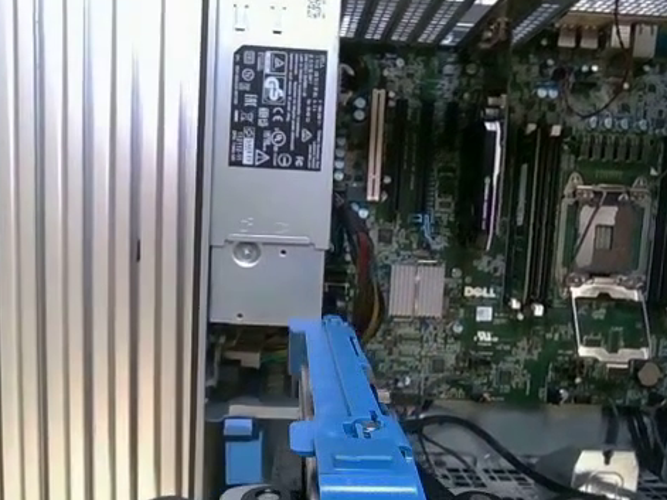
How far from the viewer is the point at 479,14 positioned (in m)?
0.402

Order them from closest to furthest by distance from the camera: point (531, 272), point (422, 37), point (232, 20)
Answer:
point (232, 20)
point (422, 37)
point (531, 272)

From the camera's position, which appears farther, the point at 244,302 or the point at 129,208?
the point at 129,208

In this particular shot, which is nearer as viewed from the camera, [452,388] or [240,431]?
[240,431]

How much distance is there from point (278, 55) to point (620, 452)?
1.188 ft

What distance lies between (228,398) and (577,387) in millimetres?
319

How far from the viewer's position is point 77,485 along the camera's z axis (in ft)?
1.612

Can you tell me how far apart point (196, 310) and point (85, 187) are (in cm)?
24.0

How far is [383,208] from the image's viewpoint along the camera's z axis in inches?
18.67

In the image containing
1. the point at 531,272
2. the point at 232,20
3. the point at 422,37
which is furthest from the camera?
the point at 531,272

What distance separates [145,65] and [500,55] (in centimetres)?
29.0

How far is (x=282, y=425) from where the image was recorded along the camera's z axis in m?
0.336

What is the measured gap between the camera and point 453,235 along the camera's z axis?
0.479 metres

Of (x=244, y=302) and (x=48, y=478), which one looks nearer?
(x=244, y=302)

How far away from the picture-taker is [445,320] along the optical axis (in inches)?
19.00

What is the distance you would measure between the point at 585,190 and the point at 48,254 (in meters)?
0.464

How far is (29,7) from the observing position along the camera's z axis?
0.465 metres

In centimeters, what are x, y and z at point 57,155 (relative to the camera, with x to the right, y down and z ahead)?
(-24.1, -8.3, 48.0)

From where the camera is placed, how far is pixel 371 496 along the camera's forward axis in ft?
0.327

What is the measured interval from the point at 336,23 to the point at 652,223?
33.7 cm

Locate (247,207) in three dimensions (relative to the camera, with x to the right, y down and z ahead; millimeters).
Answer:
(-49, -24, 316)

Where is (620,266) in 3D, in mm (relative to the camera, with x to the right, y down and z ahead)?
(243, 15, 489)

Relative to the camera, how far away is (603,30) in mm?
459
